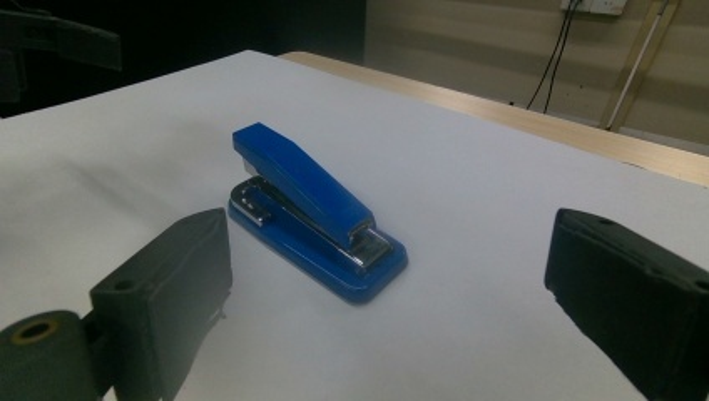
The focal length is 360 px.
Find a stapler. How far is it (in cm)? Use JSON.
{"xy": [291, 204], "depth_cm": 23.4}
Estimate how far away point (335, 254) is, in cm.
21.1
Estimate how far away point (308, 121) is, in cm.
38.5
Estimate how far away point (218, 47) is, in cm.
86.6
